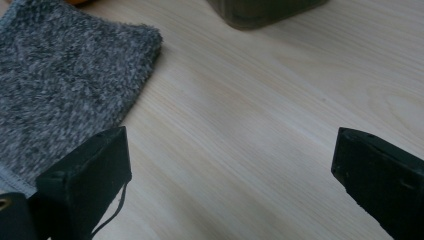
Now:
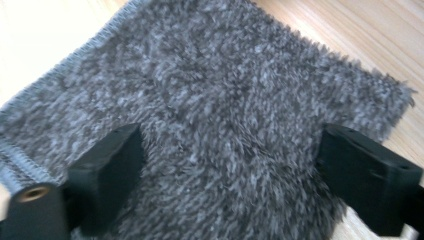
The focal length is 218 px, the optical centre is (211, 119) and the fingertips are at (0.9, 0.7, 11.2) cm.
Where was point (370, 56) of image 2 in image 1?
[161, 23]
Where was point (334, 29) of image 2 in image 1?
[143, 15]
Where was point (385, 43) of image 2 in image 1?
[174, 17]
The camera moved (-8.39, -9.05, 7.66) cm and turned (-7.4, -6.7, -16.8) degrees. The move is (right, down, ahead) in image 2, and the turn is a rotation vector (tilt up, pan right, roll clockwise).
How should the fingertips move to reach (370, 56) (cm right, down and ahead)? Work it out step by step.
Match in image 1: (161, 23)
Lens distortion: small
Corrected for the turn = (161, 23) rotated by (7.4, 6.7, 16.8) degrees = (220, -19)
Disparity in x = 220 - 370 = -150 px
Pixels from centre = 220 - 211 = 9 px
Depth = (focal length · move right - pixels from centre · move ahead) / disparity = (218 · (-8.39) - 9 · 7.66) / (-150) = (-1829.02 - 68.94) / (-150) = -1897.96 / (-150) = 12.7 cm
Right of the camera = (x - centre x) · depth / focal length = (370 - 211) · 12.7 / 218 = 9.3 cm
Down from the camera = (y - centre y) · depth / focal length = (56 - 119) · 12.7 / 218 = -3.7 cm
From the fingertips = (right, down, depth) - fingertips = (9.3, -3.7, 12.7) - (0.9, 0.7, 11.2) = (8.4, -4.4, 1.5) cm
If I closed now, would that point be between the fingertips? no
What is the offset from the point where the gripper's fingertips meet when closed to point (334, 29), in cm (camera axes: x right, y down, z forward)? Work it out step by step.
Match in image 1: (143, 15)
Lens distortion: small
Corrected for the turn = (143, 15) rotated by (7.4, 6.7, 16.8) degrees = (204, -32)
Disparity in x = 204 - 334 = -130 px
Pixels from centre = 204 - 211 = -7 px
Depth = (focal length · move right - pixels from centre · move ahead) / disparity = (218 · (-8.39) - (-7) · 7.66) / (-130) = (-1829.02 - (-53.62)) / (-130) = -1775.4 / (-130) = 13.7 cm
Right of the camera = (x - centre x) · depth / focal length = (334 - 211) · 13.7 / 218 = 7.7 cm
Down from the camera = (y - centre y) · depth / focal length = (29 - 119) · 13.7 / 218 = -5.7 cm
From the fingertips = (right, down, depth) - fingertips = (7.7, -5.7, 13.7) - (0.9, 0.7, 11.2) = (6.8, -6.4, 2.5) cm
If I closed now, would that point be between the fingertips? no
